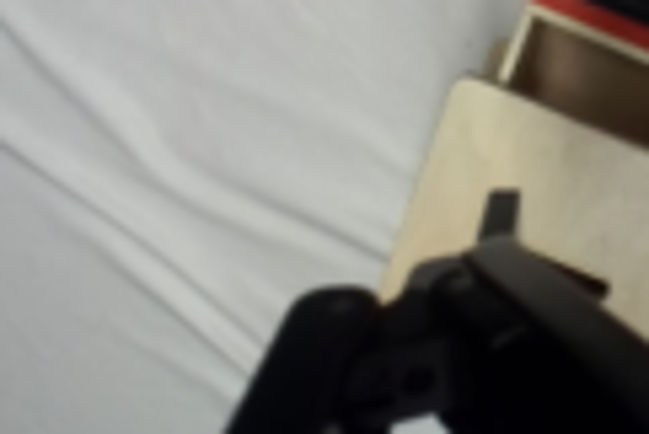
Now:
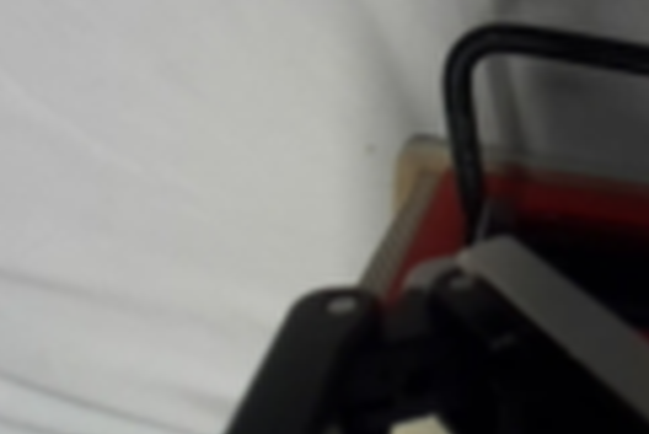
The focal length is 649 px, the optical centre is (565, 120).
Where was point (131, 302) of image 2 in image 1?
[287, 119]
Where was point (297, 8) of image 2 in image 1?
out of view
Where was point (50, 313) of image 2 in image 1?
[231, 118]
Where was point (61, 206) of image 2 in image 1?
[268, 47]
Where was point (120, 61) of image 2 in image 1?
out of view
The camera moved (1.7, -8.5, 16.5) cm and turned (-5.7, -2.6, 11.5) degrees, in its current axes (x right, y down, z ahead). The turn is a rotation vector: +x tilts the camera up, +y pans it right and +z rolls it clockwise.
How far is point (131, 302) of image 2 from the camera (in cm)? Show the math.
Match in image 1: (287, 119)
Lens distortion: small
Corrected for the turn = (287, 119) rotated by (5.7, 2.6, -11.5) degrees = (320, 107)
Disparity in y = 107 − 302 = -195 px
Pixels from centre = 107 − 120 = -13 px
Depth = (focal length × move down − pixels from centre × move ahead) / disparity = (649 × (-8.5) − (-13) × 16.5) / (-195) = (-5516.5 − (-214.5)) / (-195) = -5302 / (-195) = 27.2 cm
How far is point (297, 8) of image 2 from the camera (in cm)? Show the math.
Match in image 1: out of view, so can't triangulate
Depth ≈ 21.7 cm
